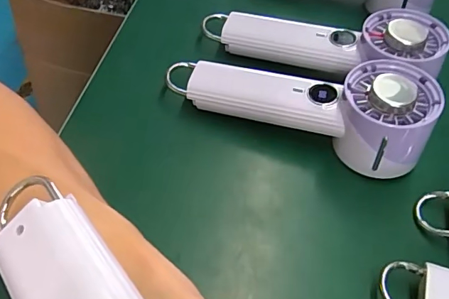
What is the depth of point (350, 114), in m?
0.312
